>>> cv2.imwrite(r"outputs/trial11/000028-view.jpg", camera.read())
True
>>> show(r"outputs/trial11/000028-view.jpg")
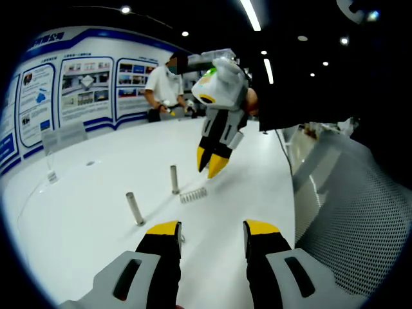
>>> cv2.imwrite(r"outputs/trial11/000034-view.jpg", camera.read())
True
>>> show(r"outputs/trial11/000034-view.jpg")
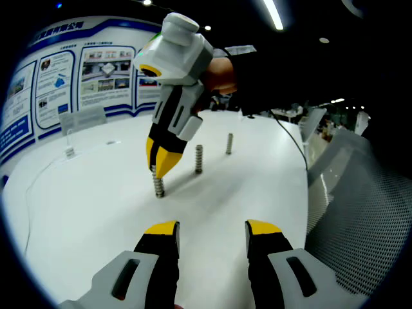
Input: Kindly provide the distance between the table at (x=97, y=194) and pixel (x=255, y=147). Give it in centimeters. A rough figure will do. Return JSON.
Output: {"value_cm": 47}
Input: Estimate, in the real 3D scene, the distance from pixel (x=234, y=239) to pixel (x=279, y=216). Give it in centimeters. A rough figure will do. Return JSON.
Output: {"value_cm": 8}
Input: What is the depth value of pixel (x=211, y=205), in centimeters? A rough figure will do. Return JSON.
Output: {"value_cm": 20}
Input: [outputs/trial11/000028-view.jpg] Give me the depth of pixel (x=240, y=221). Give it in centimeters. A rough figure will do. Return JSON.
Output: {"value_cm": 20}
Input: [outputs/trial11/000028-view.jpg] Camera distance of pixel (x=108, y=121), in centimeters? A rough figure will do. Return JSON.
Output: {"value_cm": 166}
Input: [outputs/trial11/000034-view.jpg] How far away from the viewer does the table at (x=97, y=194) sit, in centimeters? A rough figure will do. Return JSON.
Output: {"value_cm": 18}
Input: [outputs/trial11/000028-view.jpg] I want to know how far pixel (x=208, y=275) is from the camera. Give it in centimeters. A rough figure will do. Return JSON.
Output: {"value_cm": 11}
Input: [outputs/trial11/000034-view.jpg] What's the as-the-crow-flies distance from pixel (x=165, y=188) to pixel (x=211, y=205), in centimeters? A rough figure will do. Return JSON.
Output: {"value_cm": 9}
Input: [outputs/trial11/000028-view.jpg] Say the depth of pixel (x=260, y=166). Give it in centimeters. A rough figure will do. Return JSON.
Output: {"value_cm": 39}
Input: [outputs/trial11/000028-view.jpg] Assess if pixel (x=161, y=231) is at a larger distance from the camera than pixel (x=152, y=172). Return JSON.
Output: {"value": false}
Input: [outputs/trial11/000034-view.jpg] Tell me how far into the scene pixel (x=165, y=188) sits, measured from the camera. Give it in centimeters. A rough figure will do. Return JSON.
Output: {"value_cm": 23}
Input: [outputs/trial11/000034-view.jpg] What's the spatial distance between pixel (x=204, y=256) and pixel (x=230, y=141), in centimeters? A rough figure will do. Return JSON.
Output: {"value_cm": 29}
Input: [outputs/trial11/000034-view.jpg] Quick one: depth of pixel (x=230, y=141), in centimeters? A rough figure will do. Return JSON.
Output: {"value_cm": 36}
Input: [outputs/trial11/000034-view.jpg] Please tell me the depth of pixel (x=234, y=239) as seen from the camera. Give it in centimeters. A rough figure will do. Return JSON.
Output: {"value_cm": 14}
